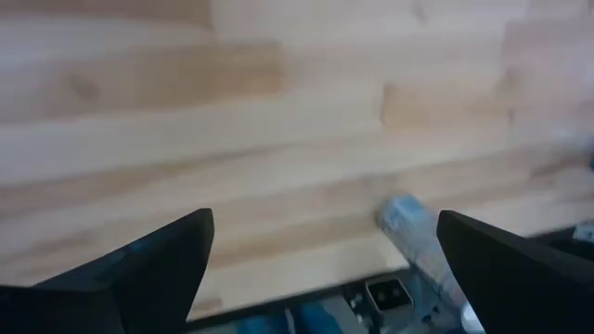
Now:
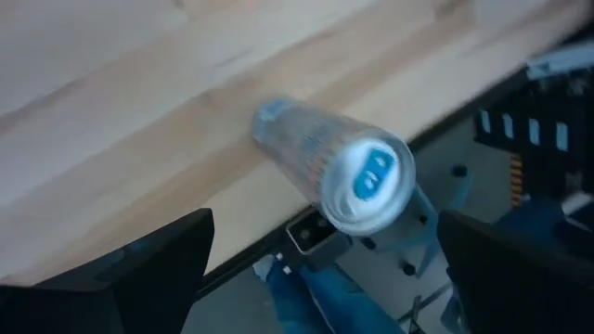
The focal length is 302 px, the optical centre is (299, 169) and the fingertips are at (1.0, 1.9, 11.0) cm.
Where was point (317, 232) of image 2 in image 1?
[390, 298]
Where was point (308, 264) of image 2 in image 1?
[374, 322]
